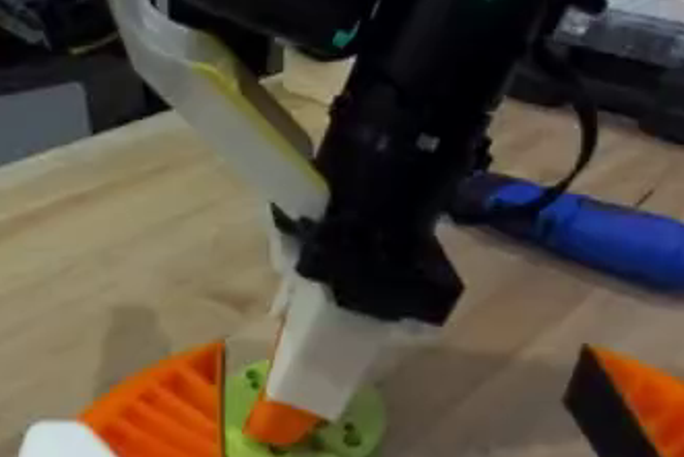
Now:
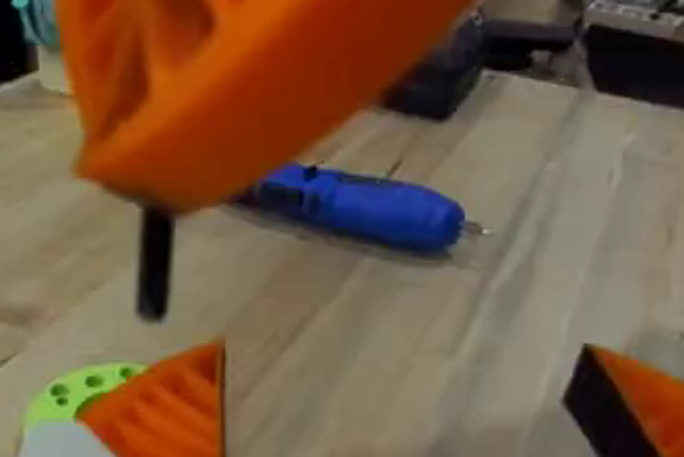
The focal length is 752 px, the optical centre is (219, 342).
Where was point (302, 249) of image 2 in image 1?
[528, 271]
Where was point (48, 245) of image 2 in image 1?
[271, 238]
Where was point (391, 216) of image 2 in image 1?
[634, 247]
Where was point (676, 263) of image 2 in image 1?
out of view
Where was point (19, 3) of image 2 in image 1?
hidden
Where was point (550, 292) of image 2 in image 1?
out of view
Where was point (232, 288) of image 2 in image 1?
hidden
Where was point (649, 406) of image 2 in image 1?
on the gripper
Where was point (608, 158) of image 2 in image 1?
out of view
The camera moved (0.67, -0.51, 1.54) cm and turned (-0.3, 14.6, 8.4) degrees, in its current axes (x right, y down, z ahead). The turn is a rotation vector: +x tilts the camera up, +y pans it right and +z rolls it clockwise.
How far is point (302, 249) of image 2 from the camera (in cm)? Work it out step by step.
In image 1: (528, 271)
Lens distortion: small
With the camera's turn undone = (528, 271) rotated by (0.3, -14.6, -8.4) degrees = (309, 244)
Shift in x = 309 - 302 = 7 px, too small to triangulate
Estimated depth ~ 56.3 cm
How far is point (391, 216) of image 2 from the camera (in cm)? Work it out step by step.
In image 1: (634, 247)
Lens distortion: small
With the camera's turn undone = (634, 247) rotated by (0.3, -14.6, -8.4) degrees = (395, 211)
Shift in y = 211 - 216 = -5 px, too small to triangulate
Estimated depth ~ 54.4 cm
